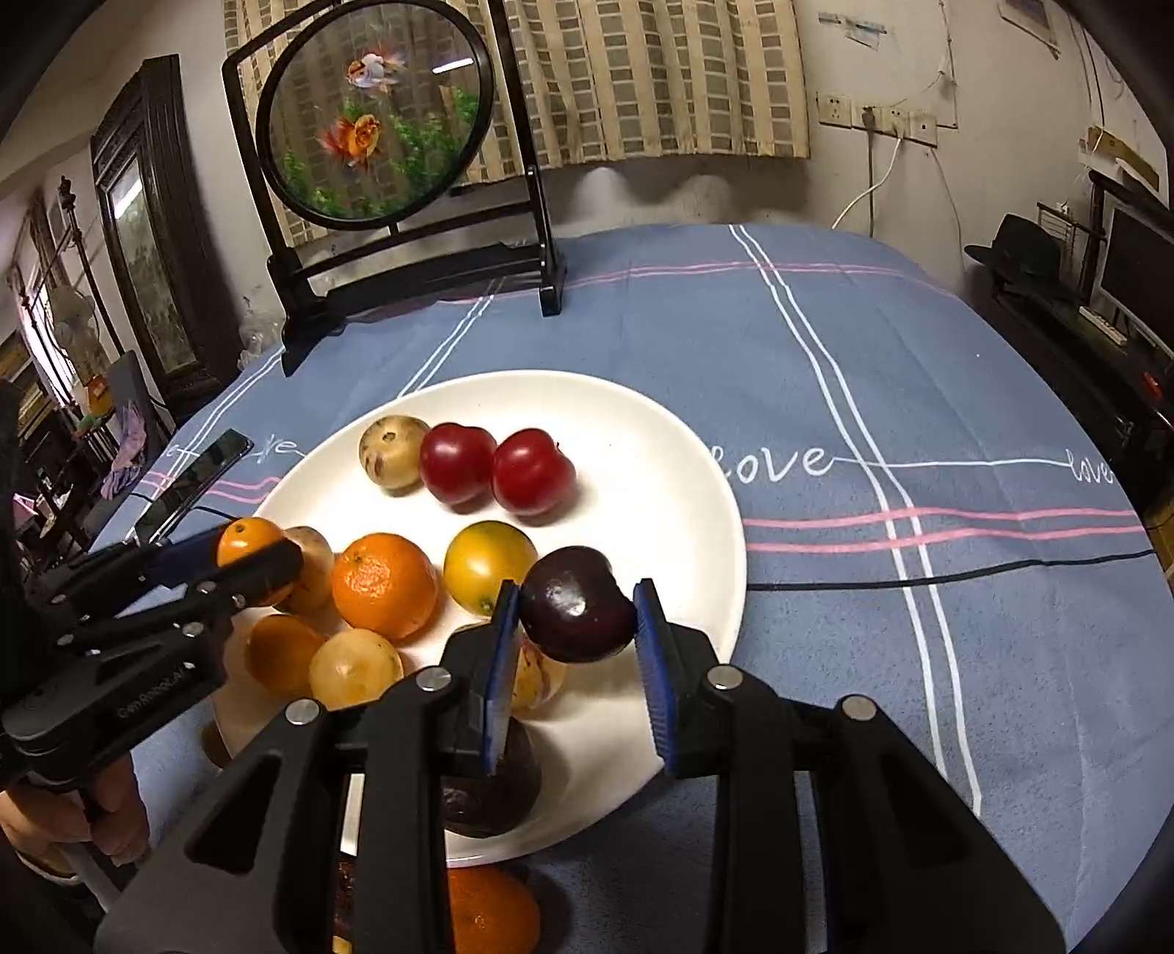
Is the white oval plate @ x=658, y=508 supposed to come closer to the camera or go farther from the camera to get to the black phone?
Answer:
farther
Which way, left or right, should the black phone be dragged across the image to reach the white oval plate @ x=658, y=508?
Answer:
right
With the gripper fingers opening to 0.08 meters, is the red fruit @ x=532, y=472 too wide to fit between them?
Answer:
nope
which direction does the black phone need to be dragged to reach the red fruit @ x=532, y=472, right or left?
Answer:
right
